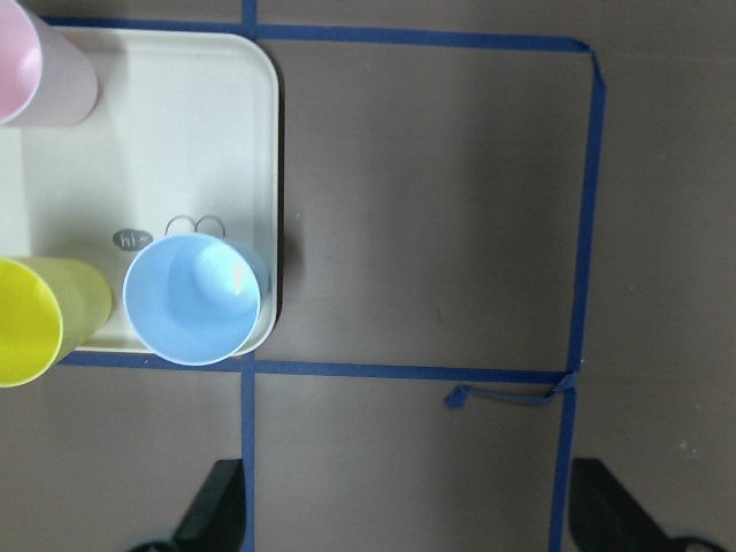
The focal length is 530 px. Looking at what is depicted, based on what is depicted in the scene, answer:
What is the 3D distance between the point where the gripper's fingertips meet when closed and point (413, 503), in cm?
27.2

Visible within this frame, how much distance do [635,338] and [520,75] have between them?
207 mm

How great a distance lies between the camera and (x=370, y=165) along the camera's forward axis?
14.44 inches

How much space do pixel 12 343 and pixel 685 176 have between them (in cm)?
46.6

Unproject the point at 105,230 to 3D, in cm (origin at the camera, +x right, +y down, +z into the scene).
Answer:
(-18.6, -3.1, 36.9)

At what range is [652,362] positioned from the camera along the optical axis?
394mm

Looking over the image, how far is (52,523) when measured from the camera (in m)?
0.41

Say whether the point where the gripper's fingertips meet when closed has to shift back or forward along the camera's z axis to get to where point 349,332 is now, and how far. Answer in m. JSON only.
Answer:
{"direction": "forward", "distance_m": 0.224}

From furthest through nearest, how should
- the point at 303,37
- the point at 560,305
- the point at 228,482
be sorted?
the point at 560,305 → the point at 303,37 → the point at 228,482

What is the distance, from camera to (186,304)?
1.176ft

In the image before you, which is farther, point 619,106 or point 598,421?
point 598,421

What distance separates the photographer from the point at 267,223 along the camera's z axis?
0.37 metres

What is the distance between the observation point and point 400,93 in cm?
36.0

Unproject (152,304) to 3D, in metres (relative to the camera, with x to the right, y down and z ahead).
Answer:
(-0.137, 0.018, 0.330)

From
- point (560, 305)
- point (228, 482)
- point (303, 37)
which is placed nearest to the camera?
point (228, 482)

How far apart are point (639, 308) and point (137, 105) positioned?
37.9 centimetres

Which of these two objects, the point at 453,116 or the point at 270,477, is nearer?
the point at 453,116

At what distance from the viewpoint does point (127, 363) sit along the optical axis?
38.7 cm

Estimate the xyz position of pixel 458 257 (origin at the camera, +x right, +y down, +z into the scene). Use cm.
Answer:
(6.1, -1.3, 37.8)

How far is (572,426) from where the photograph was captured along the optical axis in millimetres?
399

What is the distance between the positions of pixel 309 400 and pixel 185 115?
218 mm

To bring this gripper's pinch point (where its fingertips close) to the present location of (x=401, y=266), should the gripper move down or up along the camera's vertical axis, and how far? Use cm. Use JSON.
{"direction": "up", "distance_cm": 6.5}

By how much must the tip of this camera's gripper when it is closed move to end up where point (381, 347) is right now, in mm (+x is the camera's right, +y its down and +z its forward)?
(-6, -6, 227)

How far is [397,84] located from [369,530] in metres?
0.33

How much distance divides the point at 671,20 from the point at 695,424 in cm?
29.3

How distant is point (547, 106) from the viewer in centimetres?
36.3
